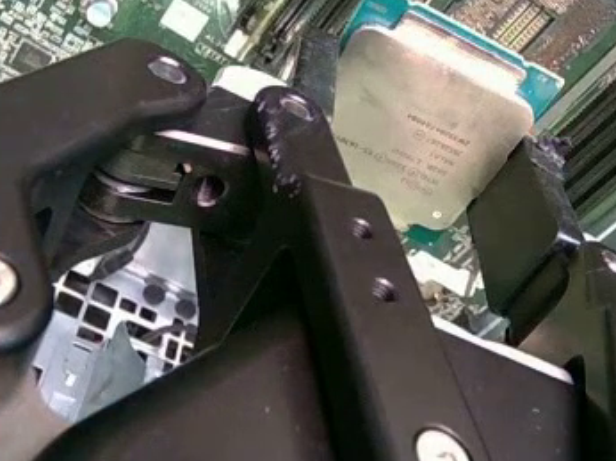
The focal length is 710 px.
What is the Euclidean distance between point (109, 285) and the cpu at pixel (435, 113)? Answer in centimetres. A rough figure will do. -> approx. 23 cm
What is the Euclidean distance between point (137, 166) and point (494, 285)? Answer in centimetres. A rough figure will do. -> approx. 7 cm
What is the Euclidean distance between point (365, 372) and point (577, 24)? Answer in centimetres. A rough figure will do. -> approx. 21 cm
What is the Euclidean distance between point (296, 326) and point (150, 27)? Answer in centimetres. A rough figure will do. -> approx. 19 cm
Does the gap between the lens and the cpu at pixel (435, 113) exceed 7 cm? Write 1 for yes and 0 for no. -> 1
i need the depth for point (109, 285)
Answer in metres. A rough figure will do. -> approx. 0.33 m
